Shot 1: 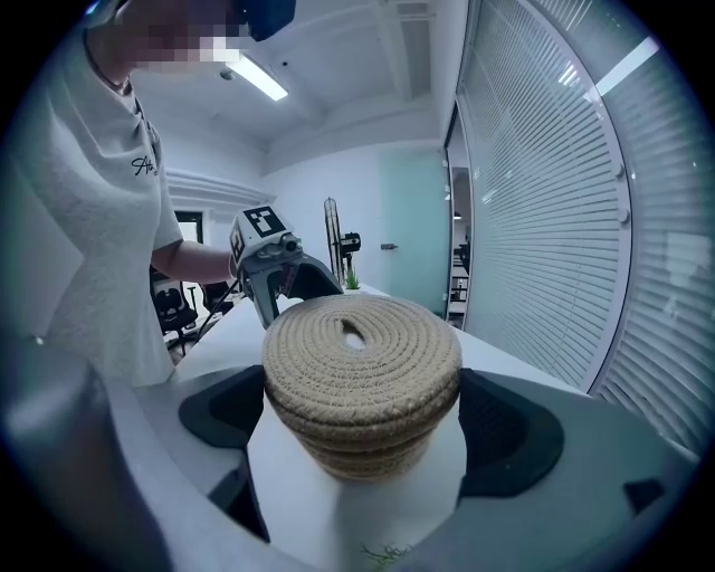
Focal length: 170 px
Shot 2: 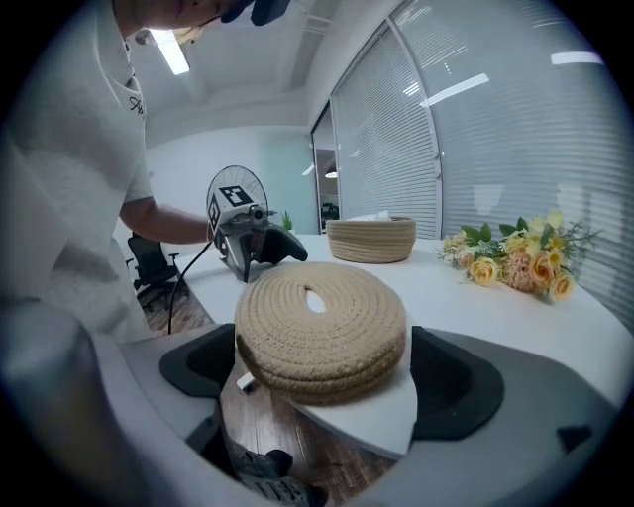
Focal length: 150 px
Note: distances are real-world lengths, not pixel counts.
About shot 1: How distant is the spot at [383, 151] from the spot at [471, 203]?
About 1.54 meters.

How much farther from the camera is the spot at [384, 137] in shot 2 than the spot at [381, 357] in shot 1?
0.70 meters.

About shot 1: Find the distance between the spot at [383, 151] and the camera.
About 1.87 meters.

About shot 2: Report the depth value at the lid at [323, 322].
About 0.09 meters.

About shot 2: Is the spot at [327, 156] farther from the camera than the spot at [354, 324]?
Yes.

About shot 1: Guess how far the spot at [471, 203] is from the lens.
About 1.04 meters.

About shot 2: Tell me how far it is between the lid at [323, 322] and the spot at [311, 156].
About 2.64 meters.

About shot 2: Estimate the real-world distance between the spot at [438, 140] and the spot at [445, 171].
About 0.16 meters.

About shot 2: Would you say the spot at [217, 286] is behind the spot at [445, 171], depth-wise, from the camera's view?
No.

